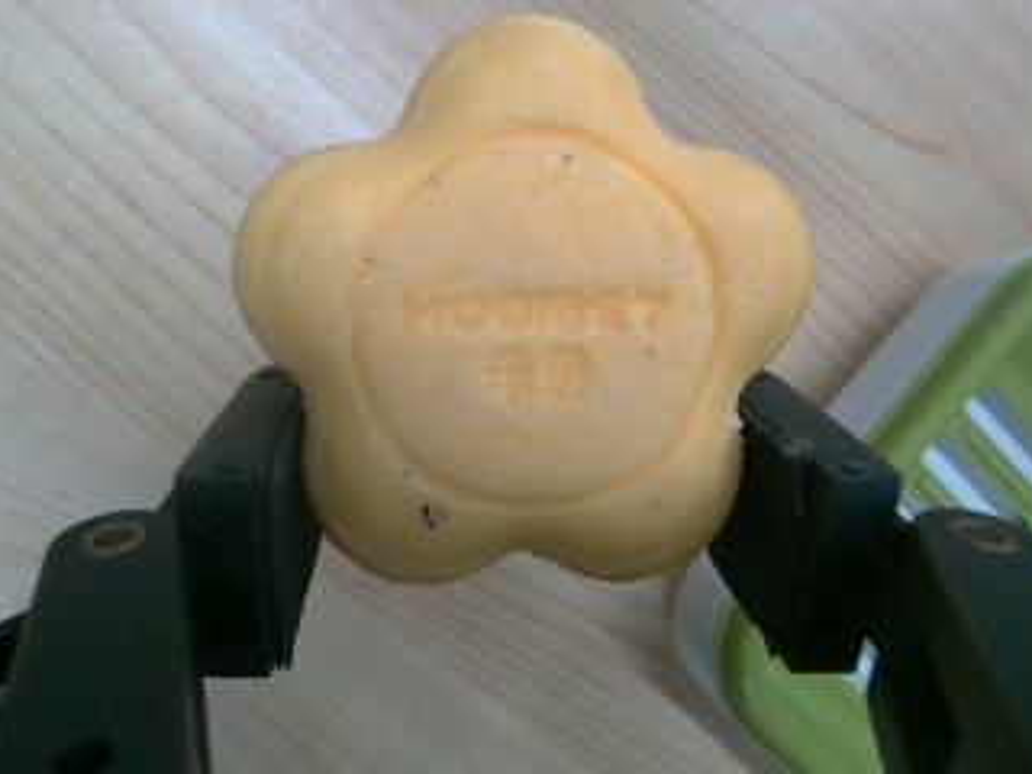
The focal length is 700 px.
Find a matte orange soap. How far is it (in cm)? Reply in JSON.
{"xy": [520, 269], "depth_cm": 6.8}
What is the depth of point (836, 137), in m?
0.171
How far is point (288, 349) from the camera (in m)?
0.072
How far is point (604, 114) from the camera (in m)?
0.067
